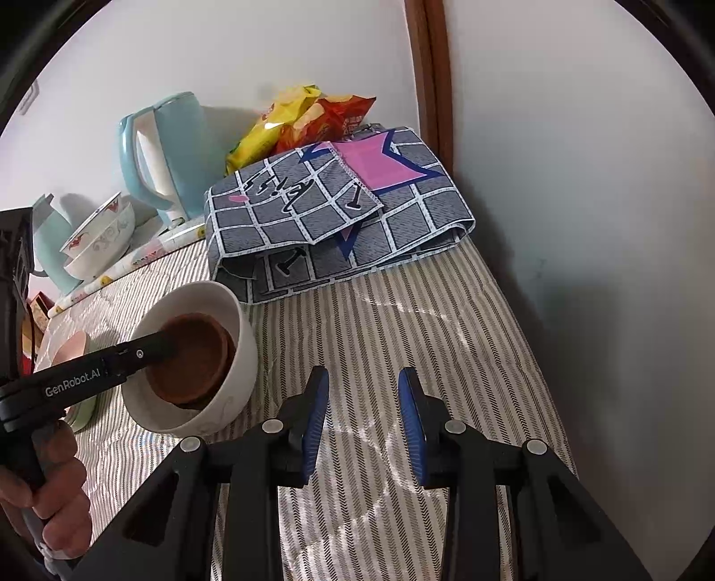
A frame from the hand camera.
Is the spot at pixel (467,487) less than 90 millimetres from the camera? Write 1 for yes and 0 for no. 1
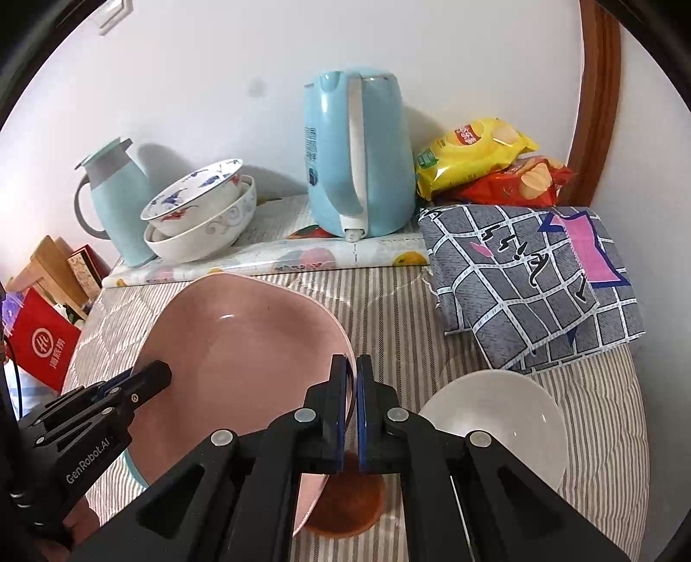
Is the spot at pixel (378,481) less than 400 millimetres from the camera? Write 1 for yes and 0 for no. 1
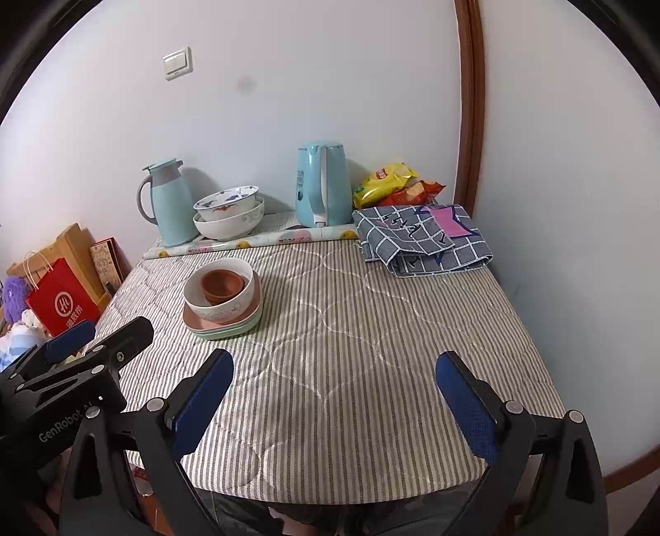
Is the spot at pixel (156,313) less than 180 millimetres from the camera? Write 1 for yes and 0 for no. 0
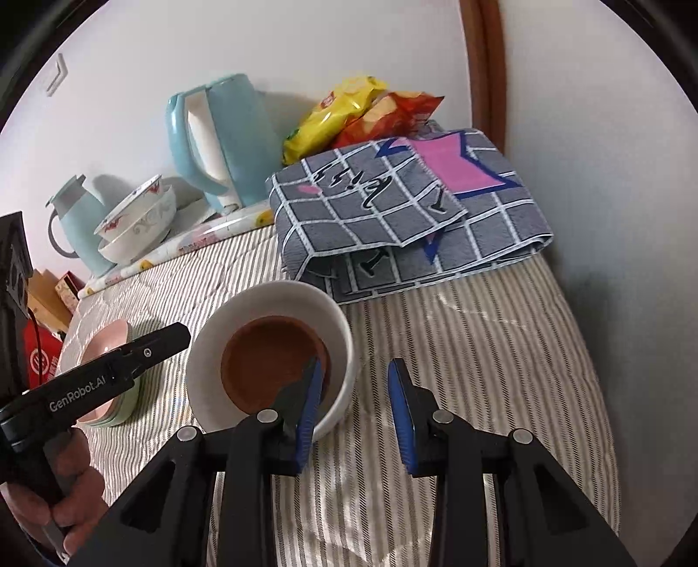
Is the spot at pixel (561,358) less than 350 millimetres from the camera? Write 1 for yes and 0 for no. 1
